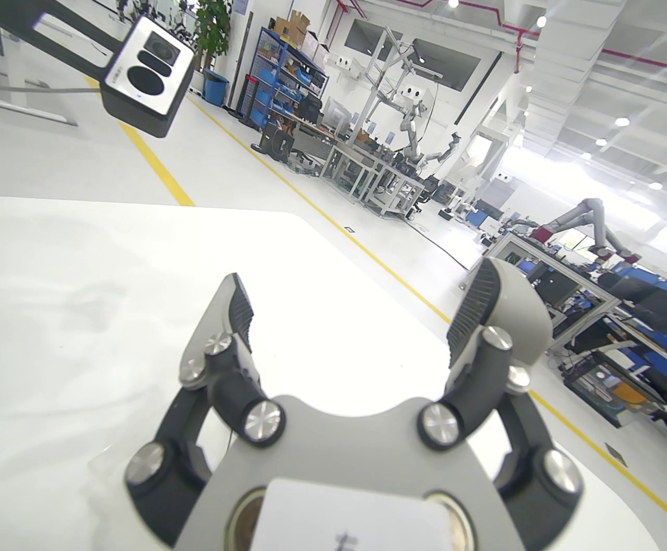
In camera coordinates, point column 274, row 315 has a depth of 376mm.
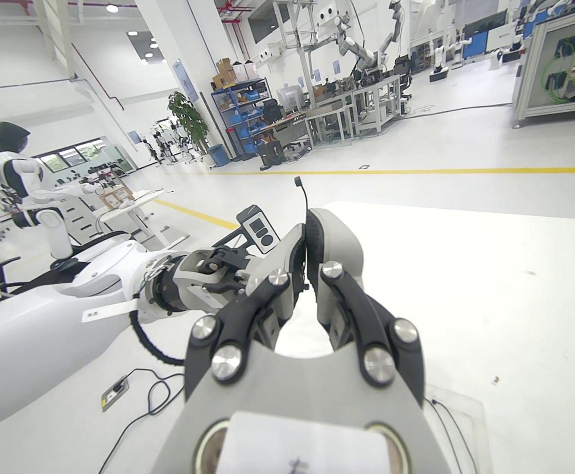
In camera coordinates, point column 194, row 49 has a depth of 4282mm.
